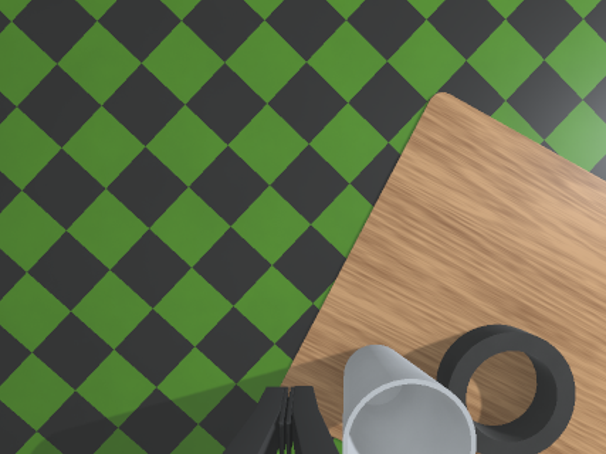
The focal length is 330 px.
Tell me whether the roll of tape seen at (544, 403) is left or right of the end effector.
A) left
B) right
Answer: B
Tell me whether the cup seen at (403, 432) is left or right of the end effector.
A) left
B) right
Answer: B
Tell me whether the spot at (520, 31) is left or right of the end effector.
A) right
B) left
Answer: A
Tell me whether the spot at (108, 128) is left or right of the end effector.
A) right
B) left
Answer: B
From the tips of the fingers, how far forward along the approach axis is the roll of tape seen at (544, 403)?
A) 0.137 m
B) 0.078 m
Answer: A
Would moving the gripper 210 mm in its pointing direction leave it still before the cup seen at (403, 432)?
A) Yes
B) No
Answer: B
